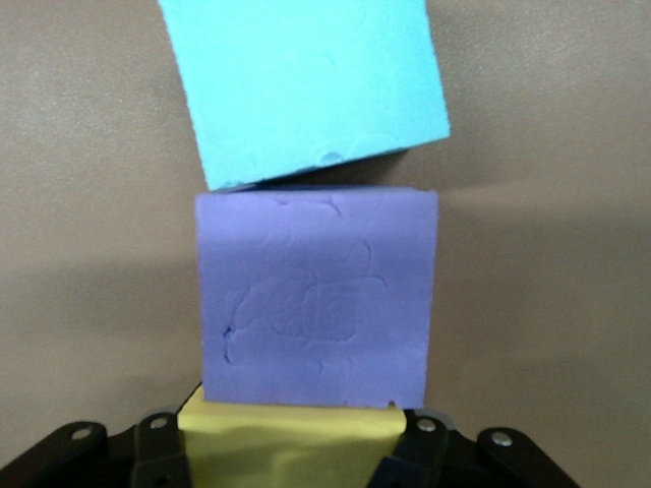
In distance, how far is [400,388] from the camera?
0.107 meters

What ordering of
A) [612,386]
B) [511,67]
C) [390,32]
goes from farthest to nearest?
1. [612,386]
2. [511,67]
3. [390,32]

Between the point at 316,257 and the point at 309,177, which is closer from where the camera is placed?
the point at 316,257

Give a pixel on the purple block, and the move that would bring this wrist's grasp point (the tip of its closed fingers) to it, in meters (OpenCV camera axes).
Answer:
[315, 300], offset (0.007, -0.049, -0.063)

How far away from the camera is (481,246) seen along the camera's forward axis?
0.511ft

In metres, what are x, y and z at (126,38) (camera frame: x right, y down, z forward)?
(-0.075, -0.078, 0.145)

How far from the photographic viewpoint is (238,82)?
9.5 centimetres

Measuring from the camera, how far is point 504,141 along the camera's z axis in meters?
0.148

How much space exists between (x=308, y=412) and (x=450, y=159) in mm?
103

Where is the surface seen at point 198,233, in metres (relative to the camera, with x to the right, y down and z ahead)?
(-0.033, -0.004, 0.101)

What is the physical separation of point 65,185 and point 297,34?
11.9 centimetres

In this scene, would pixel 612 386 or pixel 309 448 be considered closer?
pixel 309 448

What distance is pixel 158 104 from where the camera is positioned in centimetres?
14.9

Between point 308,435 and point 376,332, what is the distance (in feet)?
0.114

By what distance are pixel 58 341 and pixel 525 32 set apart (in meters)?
0.223

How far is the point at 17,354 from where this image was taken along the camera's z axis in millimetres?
171

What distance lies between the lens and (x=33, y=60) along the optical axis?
0.147 m

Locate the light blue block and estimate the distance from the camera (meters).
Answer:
[305, 86], 0.095 meters

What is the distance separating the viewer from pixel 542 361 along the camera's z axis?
0.164 m

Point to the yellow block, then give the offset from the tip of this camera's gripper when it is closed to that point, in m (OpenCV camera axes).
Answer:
[290,448], offset (0.000, -0.006, -0.055)
